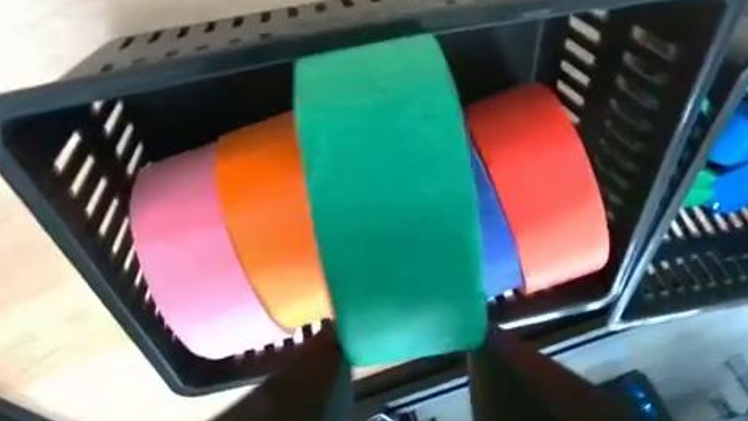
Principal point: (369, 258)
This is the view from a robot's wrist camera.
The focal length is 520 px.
**The green tape roll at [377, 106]'s position minus the fingertip position, in camera axes x right, y up, z backward, units of centimetres: what is it?**
-0.9, 4.2, 2.7

